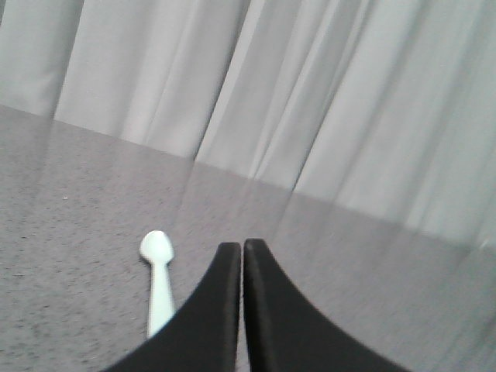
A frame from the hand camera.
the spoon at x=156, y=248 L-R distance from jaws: left: 8.0 centimeters
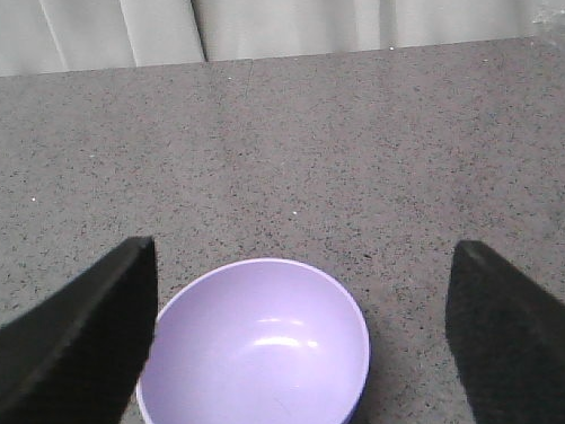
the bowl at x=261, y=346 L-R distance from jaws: left: 2.7 centimeters
